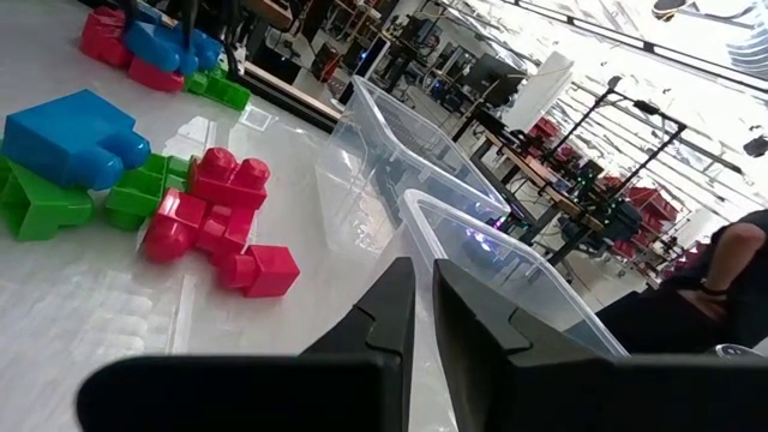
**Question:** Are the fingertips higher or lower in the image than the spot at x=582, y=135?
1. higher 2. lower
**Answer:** 2. lower

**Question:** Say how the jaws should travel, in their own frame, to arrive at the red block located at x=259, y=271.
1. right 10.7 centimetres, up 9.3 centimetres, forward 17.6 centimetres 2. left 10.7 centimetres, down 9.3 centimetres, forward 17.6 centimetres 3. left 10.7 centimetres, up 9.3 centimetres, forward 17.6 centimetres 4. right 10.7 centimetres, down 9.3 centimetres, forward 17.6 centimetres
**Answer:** 2. left 10.7 centimetres, down 9.3 centimetres, forward 17.6 centimetres

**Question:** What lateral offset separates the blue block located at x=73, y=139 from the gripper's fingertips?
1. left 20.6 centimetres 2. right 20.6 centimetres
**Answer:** 1. left 20.6 centimetres

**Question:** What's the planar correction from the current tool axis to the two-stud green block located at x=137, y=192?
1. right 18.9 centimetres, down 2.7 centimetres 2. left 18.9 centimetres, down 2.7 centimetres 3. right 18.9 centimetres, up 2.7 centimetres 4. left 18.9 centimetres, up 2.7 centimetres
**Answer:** 2. left 18.9 centimetres, down 2.7 centimetres

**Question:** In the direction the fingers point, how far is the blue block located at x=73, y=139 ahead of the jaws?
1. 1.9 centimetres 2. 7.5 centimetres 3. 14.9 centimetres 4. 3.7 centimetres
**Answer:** 3. 14.9 centimetres

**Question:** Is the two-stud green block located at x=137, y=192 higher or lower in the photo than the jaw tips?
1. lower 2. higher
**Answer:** 2. higher

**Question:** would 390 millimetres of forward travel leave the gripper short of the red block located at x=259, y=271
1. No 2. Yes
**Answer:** 1. No

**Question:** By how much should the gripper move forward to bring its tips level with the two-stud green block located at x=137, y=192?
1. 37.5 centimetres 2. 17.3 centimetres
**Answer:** 2. 17.3 centimetres

